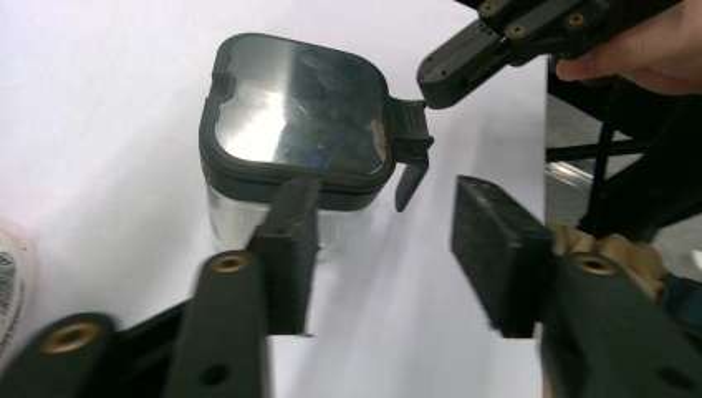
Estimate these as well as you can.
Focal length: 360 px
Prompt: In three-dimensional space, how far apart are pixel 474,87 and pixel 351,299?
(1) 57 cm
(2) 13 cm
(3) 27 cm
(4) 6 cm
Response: 2

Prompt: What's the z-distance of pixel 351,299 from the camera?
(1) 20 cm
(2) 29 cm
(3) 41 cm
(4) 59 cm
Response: 1

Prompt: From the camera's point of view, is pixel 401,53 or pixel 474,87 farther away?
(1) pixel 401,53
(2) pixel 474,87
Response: 1

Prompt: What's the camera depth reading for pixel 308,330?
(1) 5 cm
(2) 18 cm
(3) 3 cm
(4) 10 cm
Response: 2

